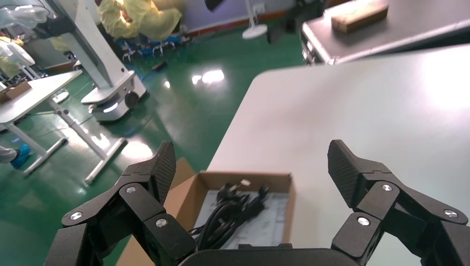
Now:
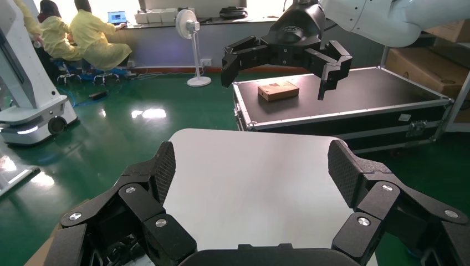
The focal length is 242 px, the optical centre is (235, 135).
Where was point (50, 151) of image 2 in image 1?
[131, 124]
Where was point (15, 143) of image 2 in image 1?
[104, 120]
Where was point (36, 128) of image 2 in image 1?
[117, 104]
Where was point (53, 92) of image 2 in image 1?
[122, 69]
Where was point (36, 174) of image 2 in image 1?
[125, 145]
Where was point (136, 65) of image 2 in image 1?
[188, 28]
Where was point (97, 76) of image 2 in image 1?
[155, 48]
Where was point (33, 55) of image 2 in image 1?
[100, 37]
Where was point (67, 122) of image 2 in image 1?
[139, 95]
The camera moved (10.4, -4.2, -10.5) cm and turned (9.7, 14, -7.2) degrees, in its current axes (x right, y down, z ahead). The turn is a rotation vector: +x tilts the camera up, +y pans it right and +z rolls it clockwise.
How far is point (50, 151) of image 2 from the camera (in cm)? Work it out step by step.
In image 1: (131, 124)
Lens distortion: small
With the camera's turn undone = (131, 124) rotated by (-9.7, -14, 7.2) degrees = (51, 148)
Disparity in y = 148 - 151 = -3 px, too small to triangulate
Depth ≈ 216.1 cm
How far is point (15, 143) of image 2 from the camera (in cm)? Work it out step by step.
In image 1: (104, 120)
Lens distortion: small
With the camera's turn undone = (104, 120) rotated by (-9.7, -14, 7.2) degrees = (15, 139)
Disparity in y = 139 - 143 = -4 px, too small to triangulate
Depth ≈ 224.0 cm
